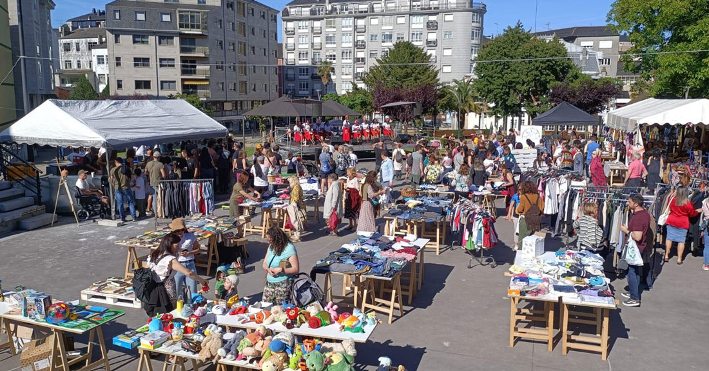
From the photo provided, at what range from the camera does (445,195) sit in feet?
48.2

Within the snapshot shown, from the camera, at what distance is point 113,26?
174 feet

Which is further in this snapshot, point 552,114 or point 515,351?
point 552,114

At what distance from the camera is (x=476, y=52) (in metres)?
68.8

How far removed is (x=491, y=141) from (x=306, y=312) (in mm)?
14633

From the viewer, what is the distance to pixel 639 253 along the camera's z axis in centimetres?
810

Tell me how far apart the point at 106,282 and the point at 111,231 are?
5.10 m

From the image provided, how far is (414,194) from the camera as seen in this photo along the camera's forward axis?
1248cm

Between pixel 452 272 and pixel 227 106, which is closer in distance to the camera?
pixel 452 272

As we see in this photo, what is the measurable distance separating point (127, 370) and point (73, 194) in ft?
31.1

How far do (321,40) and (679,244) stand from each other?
226ft

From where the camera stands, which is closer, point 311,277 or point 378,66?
point 311,277

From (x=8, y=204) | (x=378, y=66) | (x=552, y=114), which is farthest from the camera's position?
(x=378, y=66)

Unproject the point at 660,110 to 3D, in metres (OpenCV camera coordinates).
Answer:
(9.31, -2.27, 17.03)

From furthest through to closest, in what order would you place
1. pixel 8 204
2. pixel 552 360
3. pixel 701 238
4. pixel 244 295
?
1. pixel 8 204
2. pixel 701 238
3. pixel 244 295
4. pixel 552 360

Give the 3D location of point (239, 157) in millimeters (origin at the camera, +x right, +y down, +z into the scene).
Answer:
(-3593, -886, 17516)

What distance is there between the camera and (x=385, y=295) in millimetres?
8672

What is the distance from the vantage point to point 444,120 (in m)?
62.3

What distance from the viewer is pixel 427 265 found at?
10383 mm

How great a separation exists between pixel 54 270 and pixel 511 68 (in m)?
35.7

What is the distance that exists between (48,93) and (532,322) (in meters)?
40.7

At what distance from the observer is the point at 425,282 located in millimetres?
9461

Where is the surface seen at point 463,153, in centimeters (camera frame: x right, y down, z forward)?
(321, -95, 1659)
